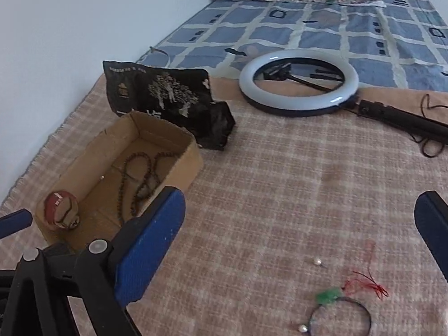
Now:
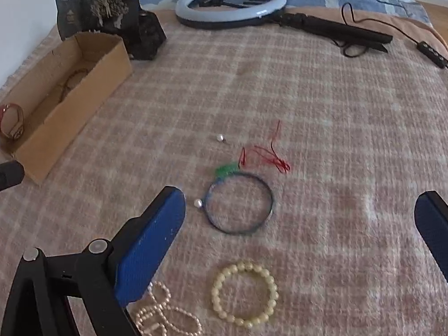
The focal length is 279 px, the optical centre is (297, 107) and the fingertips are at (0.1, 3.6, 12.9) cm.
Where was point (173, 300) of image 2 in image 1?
out of view
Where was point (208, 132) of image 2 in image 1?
[303, 253]
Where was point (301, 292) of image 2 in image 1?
out of view
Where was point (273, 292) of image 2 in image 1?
out of view
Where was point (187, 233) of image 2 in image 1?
out of view
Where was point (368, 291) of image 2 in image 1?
out of view
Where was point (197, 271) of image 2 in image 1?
out of view
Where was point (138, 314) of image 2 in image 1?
out of view
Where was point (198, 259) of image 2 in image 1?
out of view
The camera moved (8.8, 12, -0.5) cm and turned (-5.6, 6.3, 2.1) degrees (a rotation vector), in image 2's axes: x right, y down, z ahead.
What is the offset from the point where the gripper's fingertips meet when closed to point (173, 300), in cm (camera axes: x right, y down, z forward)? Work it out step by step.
In image 1: out of view, so can't triangulate
Estimated depth ≈ 18.9 cm
Right of the camera ≈ -11.2 cm
Down from the camera ≈ 17.5 cm
Offset = (right, down, depth) - fingertips = (-11.2, 17.5, 18.9) - (0.1, 3.6, 12.9) = (-11.3, 13.9, 6.0) cm
Between the fingers? no
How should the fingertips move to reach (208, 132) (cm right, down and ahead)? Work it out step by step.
In image 1: (303, 253)
Lens distortion: too large to triangulate
Estimated depth ≈ 33.1 cm
Right of the camera ≈ -11.0 cm
Down from the camera ≈ 3.0 cm
Offset = (right, down, depth) - fingertips = (-11.0, 3.0, 33.1) - (0.1, 3.6, 12.9) = (-11.1, -0.6, 20.2) cm
Between the fingers? no
